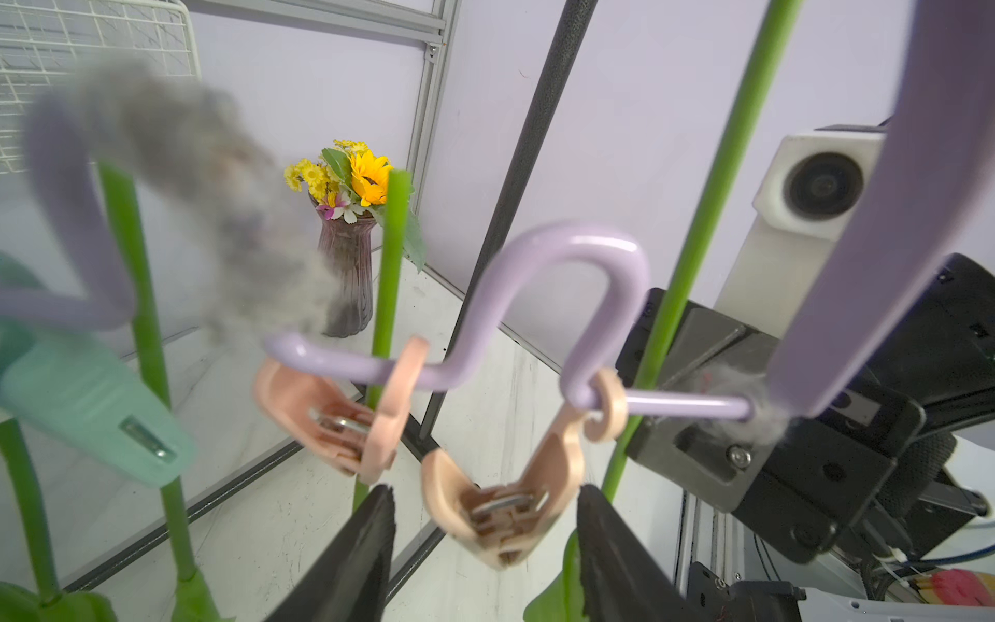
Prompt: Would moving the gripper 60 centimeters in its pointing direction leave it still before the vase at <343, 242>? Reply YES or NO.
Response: NO.

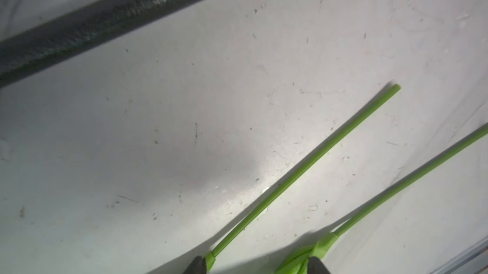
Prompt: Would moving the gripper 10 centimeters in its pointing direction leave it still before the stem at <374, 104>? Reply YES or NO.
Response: NO.

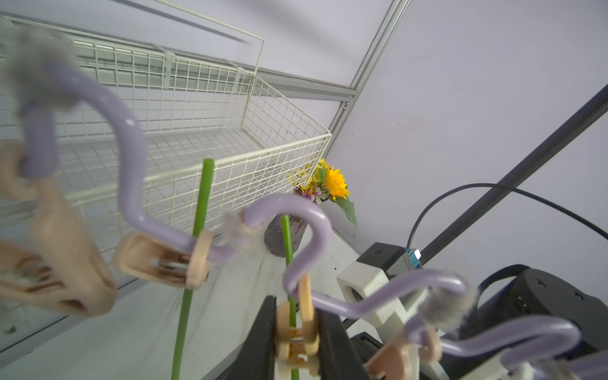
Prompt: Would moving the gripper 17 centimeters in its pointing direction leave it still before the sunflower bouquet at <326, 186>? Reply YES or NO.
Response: YES.

